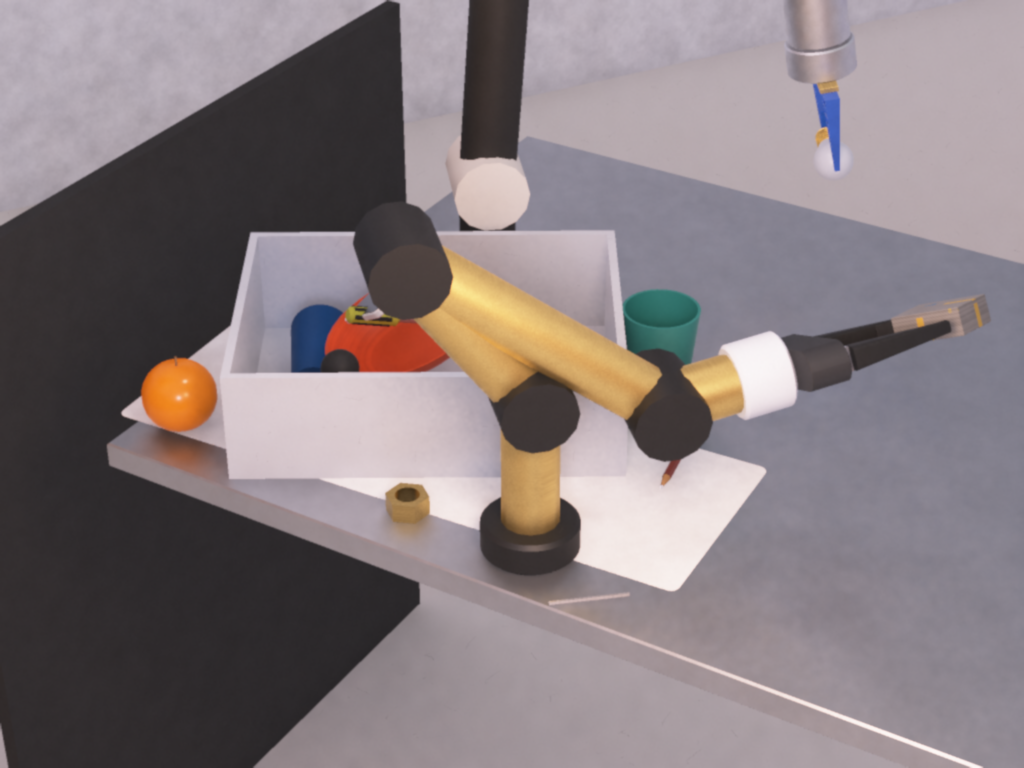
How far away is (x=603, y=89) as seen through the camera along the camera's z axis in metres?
4.992

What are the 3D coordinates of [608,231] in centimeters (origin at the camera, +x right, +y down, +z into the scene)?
(10.6, -16.8, 225.7)

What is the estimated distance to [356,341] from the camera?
2.189 metres

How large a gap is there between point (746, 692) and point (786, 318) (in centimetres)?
63.5

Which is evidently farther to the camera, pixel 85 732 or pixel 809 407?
pixel 85 732

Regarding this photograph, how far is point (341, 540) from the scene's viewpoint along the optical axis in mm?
2001

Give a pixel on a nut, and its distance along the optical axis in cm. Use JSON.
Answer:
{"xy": [407, 503], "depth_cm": 199.7}

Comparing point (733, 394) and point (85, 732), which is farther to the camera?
point (85, 732)

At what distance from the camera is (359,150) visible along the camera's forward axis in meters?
2.776

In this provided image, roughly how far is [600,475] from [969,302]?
408mm

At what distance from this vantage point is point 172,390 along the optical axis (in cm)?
209.6

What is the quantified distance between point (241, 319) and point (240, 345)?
28 mm

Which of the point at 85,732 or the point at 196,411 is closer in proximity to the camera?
the point at 196,411

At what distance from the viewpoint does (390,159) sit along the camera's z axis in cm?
285.2

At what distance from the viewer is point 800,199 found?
177.13 inches

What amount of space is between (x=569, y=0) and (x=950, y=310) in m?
3.109

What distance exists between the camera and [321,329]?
218.7cm

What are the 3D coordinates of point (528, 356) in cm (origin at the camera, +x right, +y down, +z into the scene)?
(1.5, -2.4, 181.2)

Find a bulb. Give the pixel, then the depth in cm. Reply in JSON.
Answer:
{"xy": [827, 160], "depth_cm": 234.1}
